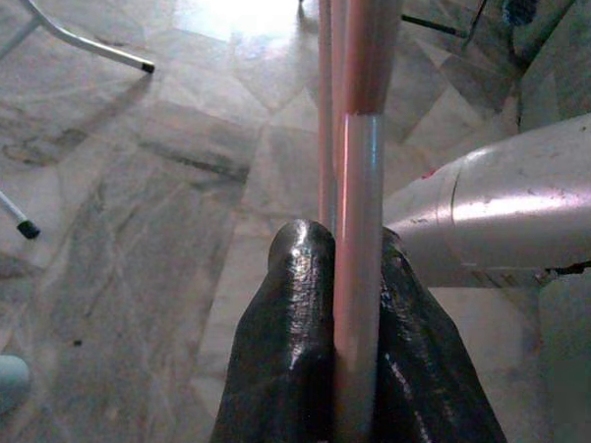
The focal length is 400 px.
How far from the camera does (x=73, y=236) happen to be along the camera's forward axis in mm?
792

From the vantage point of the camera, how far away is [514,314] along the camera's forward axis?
2.907 ft

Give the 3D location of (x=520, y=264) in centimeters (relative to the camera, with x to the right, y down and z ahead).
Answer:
(13.4, 2.6, 23.2)

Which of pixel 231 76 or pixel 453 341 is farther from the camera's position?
pixel 231 76

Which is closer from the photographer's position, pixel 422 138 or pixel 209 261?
pixel 209 261

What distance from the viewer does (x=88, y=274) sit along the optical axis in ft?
2.495

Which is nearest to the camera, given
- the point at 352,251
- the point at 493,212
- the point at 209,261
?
the point at 352,251

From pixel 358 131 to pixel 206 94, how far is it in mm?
1041

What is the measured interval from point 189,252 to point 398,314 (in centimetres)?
78.5

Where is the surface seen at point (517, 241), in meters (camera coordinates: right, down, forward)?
(0.127, 0.011, 0.224)

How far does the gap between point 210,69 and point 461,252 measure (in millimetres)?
977

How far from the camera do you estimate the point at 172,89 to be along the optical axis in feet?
3.308

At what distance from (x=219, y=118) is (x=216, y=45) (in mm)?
273

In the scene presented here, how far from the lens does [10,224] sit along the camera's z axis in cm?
78.7

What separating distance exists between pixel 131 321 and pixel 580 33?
130.2cm

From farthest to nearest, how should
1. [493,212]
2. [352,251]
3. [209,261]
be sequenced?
[209,261] → [493,212] → [352,251]

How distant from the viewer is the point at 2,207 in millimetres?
753

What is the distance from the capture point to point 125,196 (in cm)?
84.8

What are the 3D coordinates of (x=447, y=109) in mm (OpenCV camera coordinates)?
(460, -338, 1183)

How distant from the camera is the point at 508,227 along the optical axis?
0.225 meters

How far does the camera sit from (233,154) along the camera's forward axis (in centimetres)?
94.3

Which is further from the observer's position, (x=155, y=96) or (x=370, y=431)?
(x=155, y=96)

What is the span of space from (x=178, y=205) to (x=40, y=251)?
268mm
